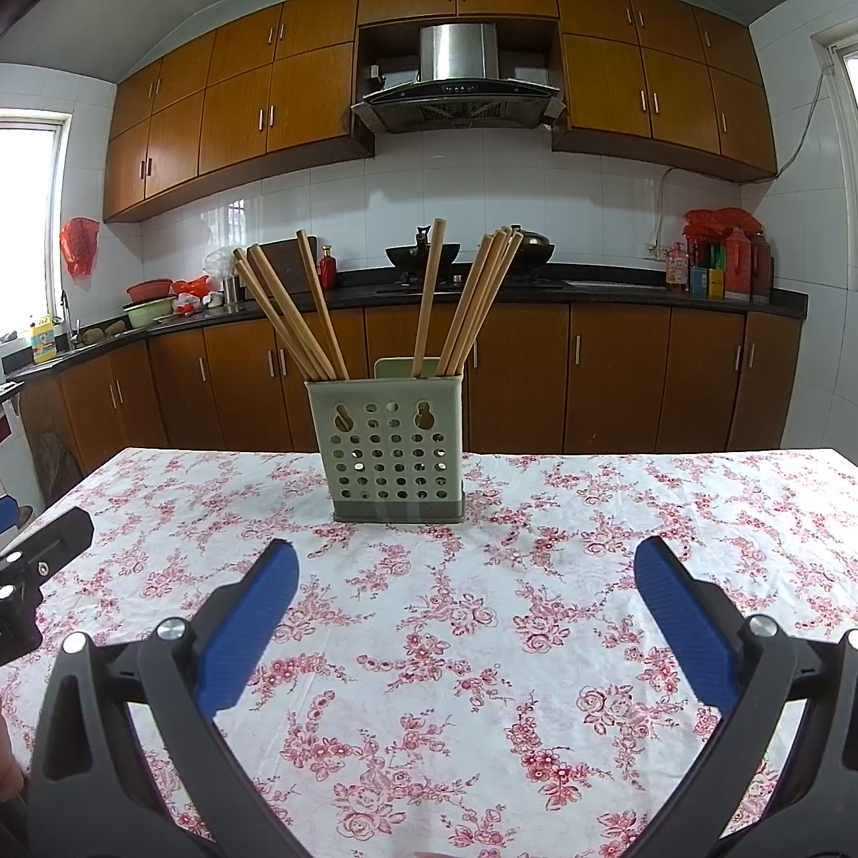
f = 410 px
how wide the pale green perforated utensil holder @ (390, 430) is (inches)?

Maybe 4.9in.

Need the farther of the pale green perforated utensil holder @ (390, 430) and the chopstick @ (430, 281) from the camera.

My answer is the pale green perforated utensil holder.

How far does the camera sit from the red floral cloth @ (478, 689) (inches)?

Approximately 8.2in.

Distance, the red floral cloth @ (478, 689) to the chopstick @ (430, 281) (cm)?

Approximately 26.0cm.

